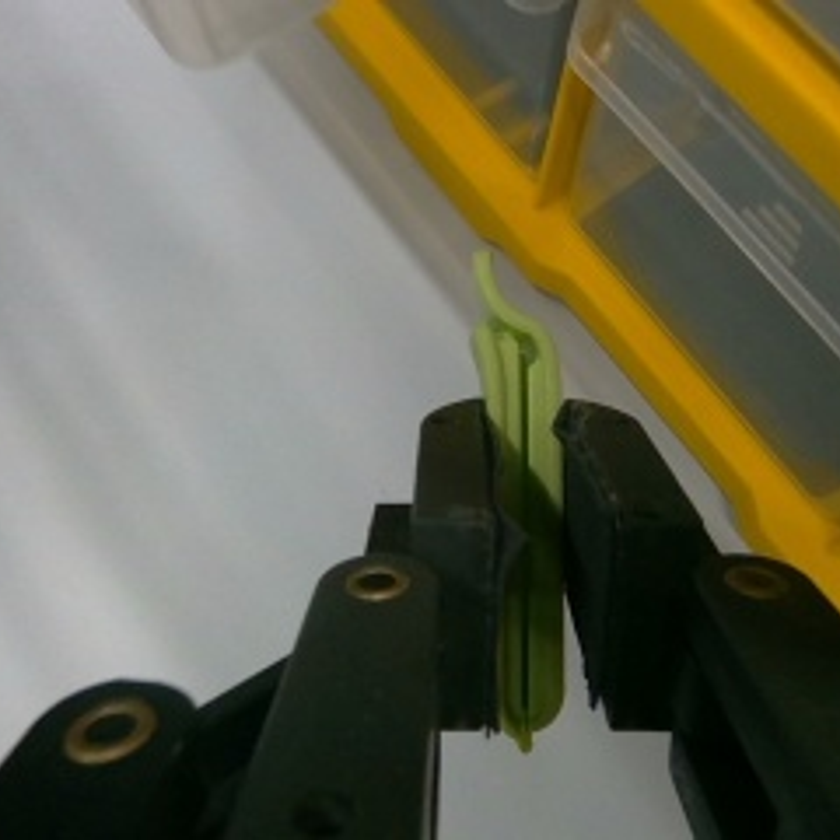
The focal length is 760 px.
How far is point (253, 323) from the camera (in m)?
0.232
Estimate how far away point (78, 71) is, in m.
0.259
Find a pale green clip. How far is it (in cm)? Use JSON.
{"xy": [516, 358], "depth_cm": 8.6}
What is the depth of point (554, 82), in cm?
18.1
